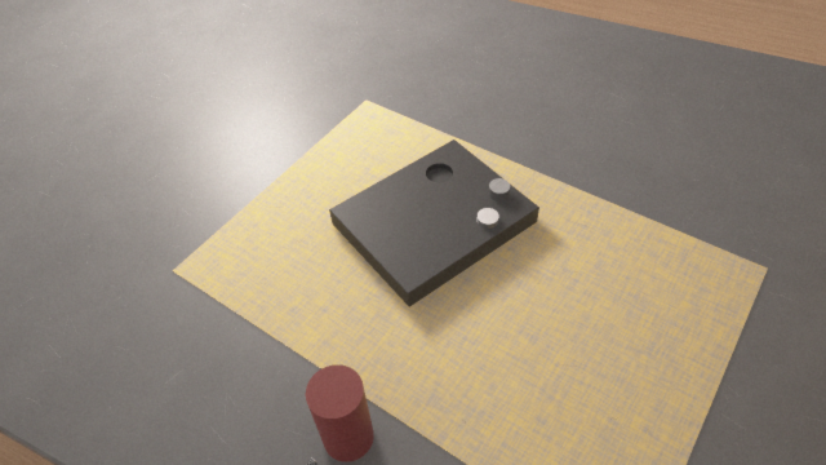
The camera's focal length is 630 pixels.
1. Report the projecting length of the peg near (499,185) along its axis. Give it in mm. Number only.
11
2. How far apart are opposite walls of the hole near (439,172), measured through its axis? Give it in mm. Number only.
25
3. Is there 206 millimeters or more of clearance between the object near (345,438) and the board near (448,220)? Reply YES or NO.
NO
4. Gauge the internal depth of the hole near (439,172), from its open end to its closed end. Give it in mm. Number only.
6
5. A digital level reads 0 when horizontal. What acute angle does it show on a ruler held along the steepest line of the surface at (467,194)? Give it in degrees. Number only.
0
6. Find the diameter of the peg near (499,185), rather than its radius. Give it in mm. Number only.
18
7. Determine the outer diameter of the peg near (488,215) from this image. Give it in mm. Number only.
18
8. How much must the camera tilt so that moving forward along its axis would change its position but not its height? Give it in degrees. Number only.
50
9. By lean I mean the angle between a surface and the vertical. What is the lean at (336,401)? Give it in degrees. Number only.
90
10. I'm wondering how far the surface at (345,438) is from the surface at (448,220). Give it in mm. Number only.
210
